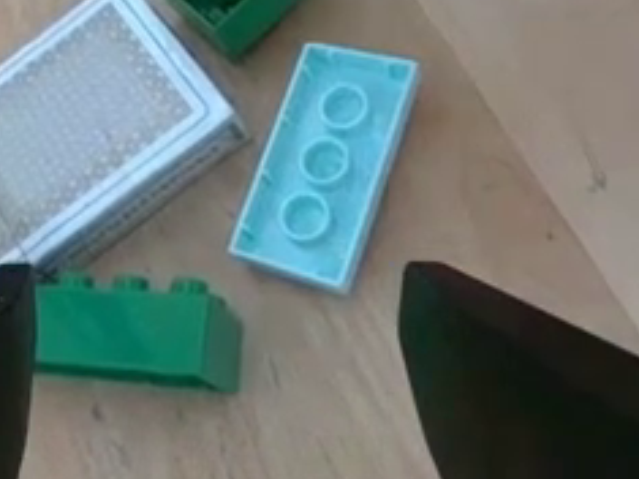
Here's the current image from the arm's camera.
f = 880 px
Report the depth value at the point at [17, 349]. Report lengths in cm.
~9.0cm
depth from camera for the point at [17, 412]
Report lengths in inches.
~3.6in
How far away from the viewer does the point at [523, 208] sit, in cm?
~23.4cm
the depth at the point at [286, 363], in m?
~0.235m
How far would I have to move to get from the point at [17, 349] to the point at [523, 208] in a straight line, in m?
~0.167m
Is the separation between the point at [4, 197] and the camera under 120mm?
no
